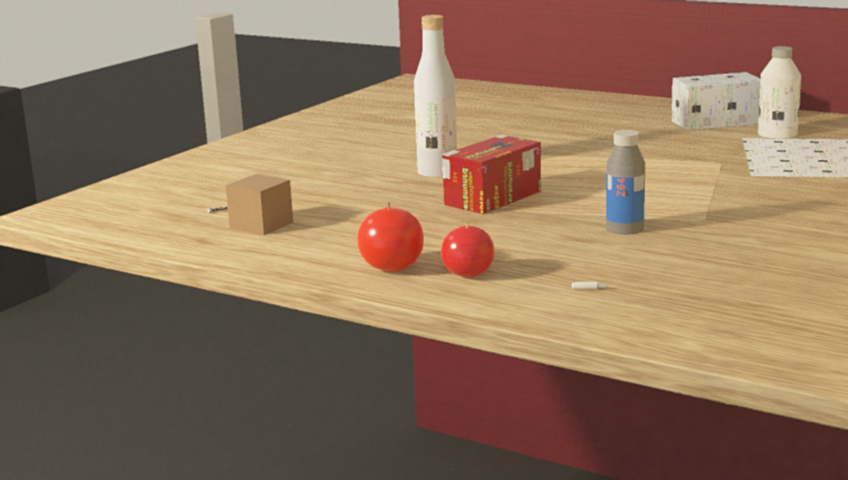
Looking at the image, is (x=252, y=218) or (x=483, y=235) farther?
(x=252, y=218)

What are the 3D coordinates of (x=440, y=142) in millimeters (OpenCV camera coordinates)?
(24, -143, 1851)

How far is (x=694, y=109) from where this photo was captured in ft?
6.75

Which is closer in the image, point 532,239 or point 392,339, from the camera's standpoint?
point 532,239

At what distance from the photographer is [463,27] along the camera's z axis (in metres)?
2.48

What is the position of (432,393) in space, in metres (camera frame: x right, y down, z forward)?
(0.019, 0.340, 2.800)

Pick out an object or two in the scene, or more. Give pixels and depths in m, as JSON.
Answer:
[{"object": "block", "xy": [259, 204], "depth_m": 1.628}]

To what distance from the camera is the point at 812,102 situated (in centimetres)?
215.2

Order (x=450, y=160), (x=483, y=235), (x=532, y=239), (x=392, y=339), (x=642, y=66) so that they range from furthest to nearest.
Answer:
(x=392, y=339)
(x=642, y=66)
(x=450, y=160)
(x=532, y=239)
(x=483, y=235)

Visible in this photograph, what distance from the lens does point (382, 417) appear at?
289.9 centimetres

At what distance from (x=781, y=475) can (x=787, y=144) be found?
29.36 inches

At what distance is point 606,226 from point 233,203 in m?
0.48

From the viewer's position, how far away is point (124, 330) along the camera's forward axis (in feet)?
11.30

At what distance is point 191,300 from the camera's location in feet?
11.94

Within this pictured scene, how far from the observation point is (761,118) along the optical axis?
2010 mm

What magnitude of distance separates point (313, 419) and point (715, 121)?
4.148ft

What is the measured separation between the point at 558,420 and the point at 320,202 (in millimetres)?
1059

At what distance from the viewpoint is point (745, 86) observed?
2.06 metres
